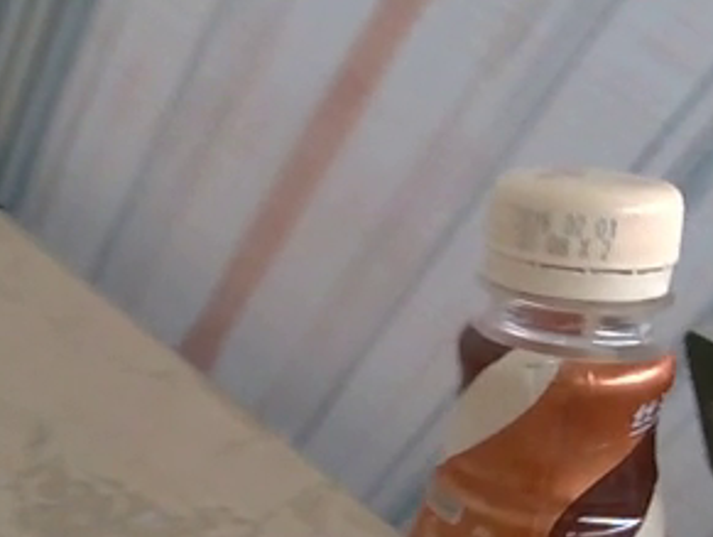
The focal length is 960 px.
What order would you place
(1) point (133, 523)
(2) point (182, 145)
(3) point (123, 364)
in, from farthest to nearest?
(2) point (182, 145)
(3) point (123, 364)
(1) point (133, 523)

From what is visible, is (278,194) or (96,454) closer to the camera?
(96,454)

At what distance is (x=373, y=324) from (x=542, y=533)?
59.1 cm

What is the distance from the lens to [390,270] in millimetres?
738

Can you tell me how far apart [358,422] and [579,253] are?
63.8 cm

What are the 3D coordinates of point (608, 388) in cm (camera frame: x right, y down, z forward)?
(4.2, 2.0, 16.3)

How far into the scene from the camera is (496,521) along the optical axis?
16.8cm

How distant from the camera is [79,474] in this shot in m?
0.602

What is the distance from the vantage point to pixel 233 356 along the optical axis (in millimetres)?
813

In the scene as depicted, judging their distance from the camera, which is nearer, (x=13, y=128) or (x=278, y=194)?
(x=278, y=194)

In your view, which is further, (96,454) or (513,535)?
(96,454)

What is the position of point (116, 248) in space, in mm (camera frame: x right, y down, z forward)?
(-210, -17, 827)

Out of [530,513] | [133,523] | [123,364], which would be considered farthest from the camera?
[123,364]

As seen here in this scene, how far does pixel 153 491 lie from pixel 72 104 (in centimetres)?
35.3

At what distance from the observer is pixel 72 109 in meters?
0.803

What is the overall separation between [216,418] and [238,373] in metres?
0.103

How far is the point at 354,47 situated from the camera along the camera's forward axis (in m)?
0.702

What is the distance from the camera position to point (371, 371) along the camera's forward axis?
0.769 meters

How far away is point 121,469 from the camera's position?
624 mm

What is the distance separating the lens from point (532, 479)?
166mm

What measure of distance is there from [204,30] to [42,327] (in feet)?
0.839

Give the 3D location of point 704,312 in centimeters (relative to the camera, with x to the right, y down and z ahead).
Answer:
(23.2, 3.1, 66.4)

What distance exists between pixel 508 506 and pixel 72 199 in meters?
0.726
